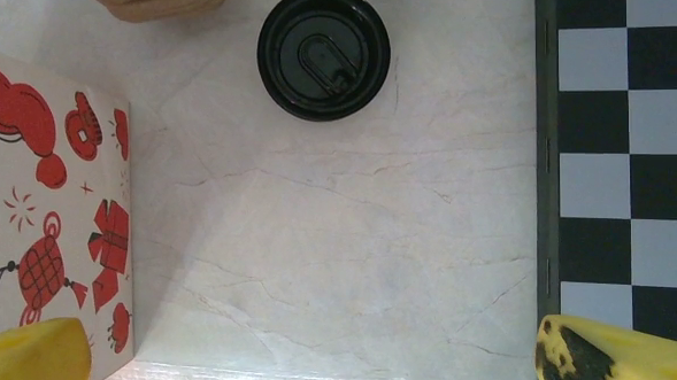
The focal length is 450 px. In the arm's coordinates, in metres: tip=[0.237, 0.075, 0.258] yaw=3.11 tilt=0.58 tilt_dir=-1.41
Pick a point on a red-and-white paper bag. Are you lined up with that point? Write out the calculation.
Red-and-white paper bag: at (45, 180)
Going straight down, the gripper lands at: (352, 254)
Error right in the image ≈ -0.166 m
Error up in the image ≈ 0.048 m
Image right, in the arm's axes = (cos(yaw), sin(yaw)) = (cos(3.11), sin(3.11)) = (-1.000, 0.032)
Image up, in the arm's axes = (-sin(yaw), cos(yaw)) = (-0.032, -1.000)
Move = error right × image right + error up × image up = -0.166 × (-1.000, 0.032) + 0.048 × (-0.032, -1.000) = (0.164, -0.053) m
Goal = tip + move = (0.237, 0.075) + (0.164, -0.053) = (0.401, 0.022) m
Distance to move = √(0.164² + (-0.053)²) = 0.172 m
Lined up (within 0.02 m)? 0.172 ≥ 0.02, so no
